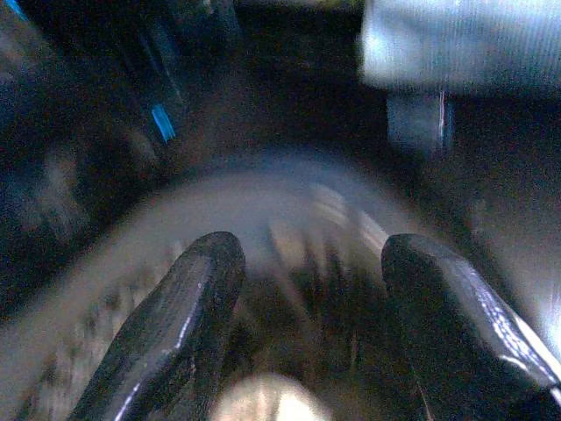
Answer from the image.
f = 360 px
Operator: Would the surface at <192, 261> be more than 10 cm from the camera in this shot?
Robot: nope
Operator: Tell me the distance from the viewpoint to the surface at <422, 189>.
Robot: 23.1 cm
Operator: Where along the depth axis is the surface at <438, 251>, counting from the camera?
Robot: 7.8 cm
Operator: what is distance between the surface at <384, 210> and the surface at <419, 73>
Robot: 10.4 cm
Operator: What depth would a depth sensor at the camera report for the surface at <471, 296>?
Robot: 6.4 cm
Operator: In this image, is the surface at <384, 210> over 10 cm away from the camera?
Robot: yep
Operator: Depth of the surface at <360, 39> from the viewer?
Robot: 22.3 cm
